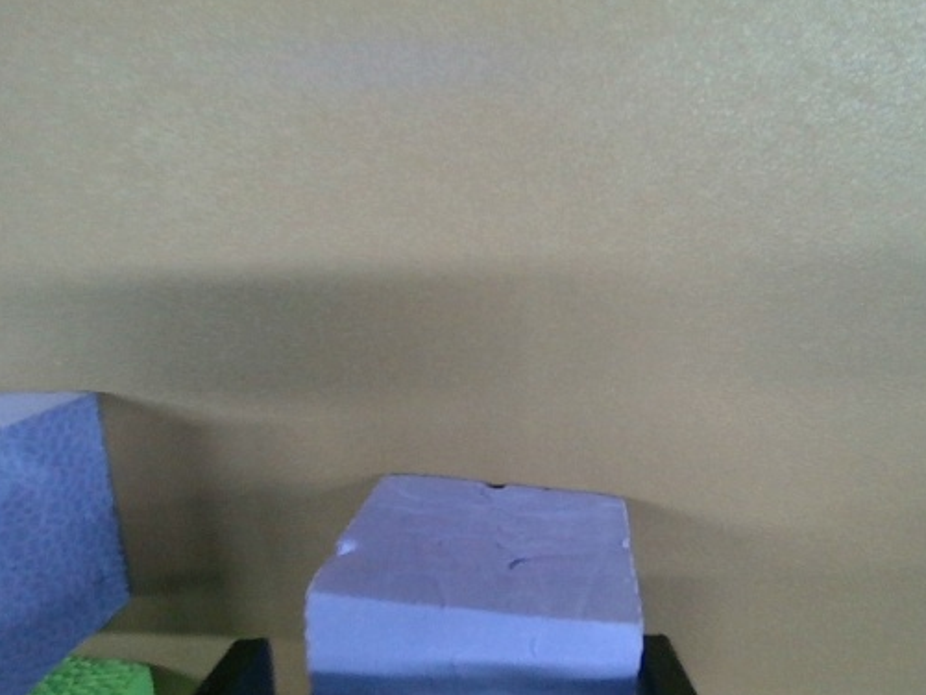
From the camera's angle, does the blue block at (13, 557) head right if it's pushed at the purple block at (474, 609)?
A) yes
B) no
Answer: A)
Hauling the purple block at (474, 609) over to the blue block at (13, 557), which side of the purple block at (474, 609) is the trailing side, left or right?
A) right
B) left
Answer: A)
